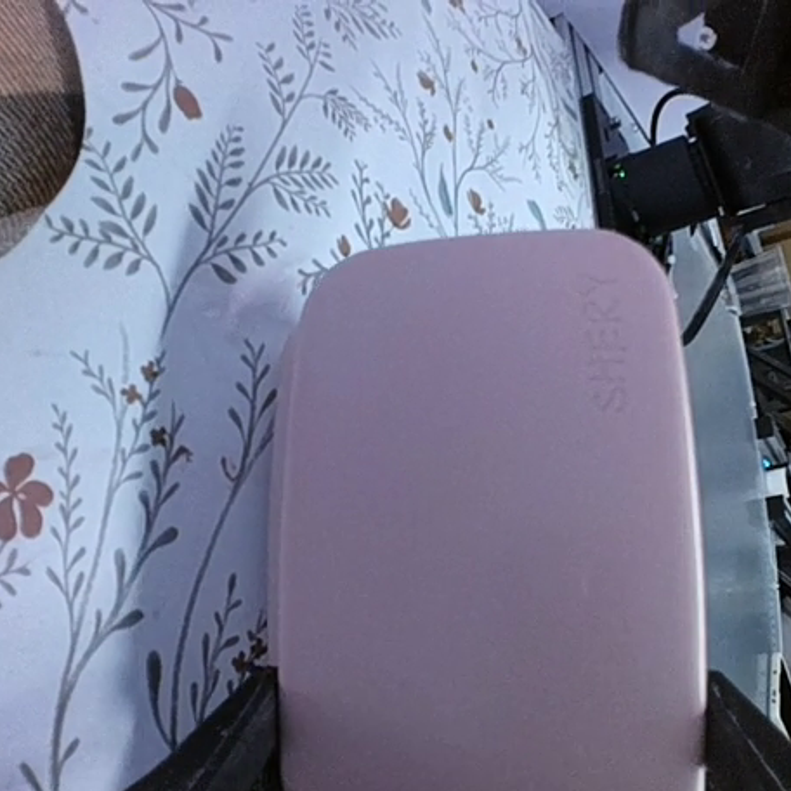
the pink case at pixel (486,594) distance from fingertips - 25 millimetres
